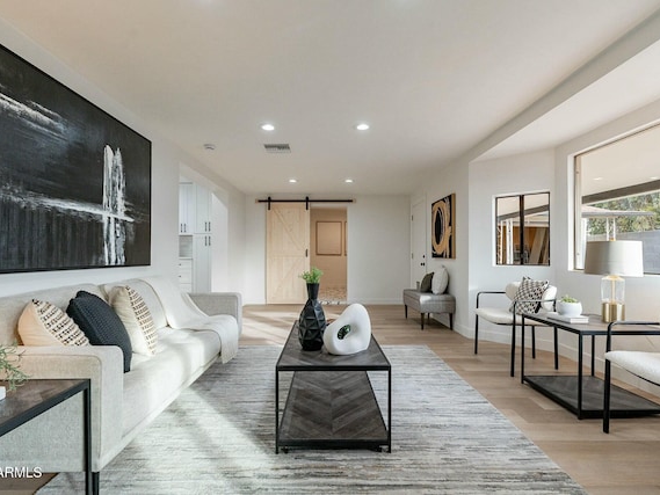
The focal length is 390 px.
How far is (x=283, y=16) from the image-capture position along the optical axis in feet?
6.94

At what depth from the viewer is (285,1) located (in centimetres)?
199

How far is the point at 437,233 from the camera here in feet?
20.9

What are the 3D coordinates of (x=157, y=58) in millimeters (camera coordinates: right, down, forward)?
(-1153, -1262, 2569)

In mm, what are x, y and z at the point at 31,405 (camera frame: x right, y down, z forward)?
(-1082, 572, 1396)

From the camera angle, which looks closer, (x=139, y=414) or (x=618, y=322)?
(x=139, y=414)

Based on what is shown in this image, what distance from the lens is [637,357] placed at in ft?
7.49

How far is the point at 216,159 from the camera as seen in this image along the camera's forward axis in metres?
5.32

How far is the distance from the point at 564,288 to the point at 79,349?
4.49 meters

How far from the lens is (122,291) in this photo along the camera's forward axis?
9.05 ft

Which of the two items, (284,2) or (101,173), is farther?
(101,173)

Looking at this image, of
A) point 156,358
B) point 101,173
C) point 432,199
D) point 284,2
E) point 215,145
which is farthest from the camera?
point 432,199

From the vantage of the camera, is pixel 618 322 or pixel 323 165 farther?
pixel 323 165

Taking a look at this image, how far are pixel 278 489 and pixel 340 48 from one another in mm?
2488

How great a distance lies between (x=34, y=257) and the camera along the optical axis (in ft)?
7.57

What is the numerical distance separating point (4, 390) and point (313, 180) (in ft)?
18.8

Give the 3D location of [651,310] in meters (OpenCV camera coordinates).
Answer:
(2.60, 0.51, 3.12)

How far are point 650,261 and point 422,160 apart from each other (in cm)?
291

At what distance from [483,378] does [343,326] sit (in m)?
1.81

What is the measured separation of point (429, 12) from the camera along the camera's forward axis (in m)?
2.05

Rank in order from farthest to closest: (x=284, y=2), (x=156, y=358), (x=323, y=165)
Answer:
1. (x=323, y=165)
2. (x=156, y=358)
3. (x=284, y=2)

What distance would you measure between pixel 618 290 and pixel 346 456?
2458 millimetres

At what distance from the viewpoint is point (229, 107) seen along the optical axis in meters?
3.40
